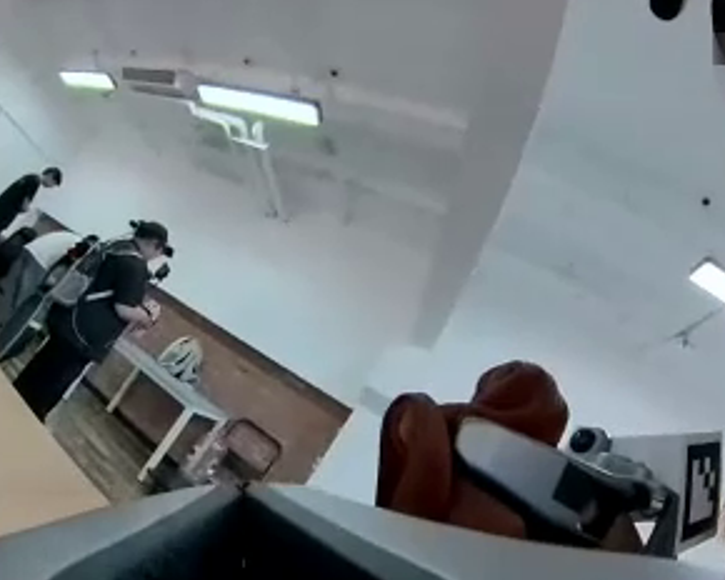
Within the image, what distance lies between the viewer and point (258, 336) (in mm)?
3748

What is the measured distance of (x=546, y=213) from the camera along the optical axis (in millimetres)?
3260

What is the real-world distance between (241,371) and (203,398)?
0.47 meters

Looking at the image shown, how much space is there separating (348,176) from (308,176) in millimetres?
547

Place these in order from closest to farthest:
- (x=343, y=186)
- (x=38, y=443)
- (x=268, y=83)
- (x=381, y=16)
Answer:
(x=38, y=443) < (x=381, y=16) < (x=268, y=83) < (x=343, y=186)

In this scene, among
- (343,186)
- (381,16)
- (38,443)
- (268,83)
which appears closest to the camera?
(38,443)

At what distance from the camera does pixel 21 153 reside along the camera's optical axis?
405.0 cm

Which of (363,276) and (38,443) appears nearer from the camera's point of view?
(38,443)

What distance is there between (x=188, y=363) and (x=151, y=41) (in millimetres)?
3665

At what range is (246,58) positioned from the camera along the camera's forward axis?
3234mm

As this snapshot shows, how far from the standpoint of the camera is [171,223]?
431.7 cm

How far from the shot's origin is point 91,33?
3528mm

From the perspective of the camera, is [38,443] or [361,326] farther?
[361,326]

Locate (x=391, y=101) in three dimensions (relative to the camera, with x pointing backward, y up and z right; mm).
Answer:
(-3070, 1541, 292)

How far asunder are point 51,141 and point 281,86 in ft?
13.71

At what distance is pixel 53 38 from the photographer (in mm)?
3763

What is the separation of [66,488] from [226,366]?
3.42m

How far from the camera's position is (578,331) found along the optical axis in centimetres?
364.6

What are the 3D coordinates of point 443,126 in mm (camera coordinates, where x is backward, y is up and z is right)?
(-3057, 1297, 690)

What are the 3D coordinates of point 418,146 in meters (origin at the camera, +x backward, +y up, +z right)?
(-3.357, 1.246, 0.525)

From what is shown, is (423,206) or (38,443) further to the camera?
(423,206)

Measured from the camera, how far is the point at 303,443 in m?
3.35

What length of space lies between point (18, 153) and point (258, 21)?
4.38 meters
